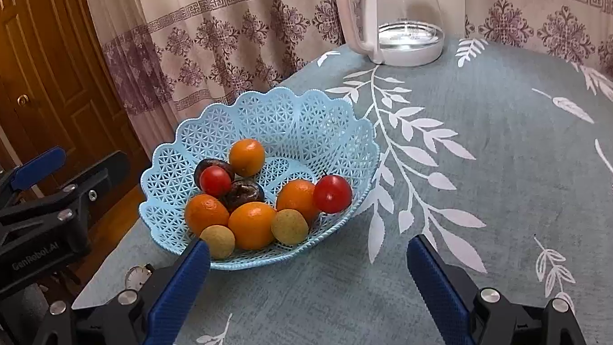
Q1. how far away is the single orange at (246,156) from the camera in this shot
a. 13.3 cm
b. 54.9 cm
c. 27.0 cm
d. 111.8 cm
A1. c. 27.0 cm

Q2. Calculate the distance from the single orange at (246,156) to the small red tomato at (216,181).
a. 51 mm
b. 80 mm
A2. a. 51 mm

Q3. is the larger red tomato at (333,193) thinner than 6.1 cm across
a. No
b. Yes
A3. b. Yes

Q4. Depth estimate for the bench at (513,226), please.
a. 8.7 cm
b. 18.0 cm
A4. b. 18.0 cm

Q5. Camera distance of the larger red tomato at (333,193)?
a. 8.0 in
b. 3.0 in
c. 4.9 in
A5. a. 8.0 in

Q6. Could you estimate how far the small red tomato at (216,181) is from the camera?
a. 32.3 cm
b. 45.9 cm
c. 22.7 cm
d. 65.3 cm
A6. c. 22.7 cm

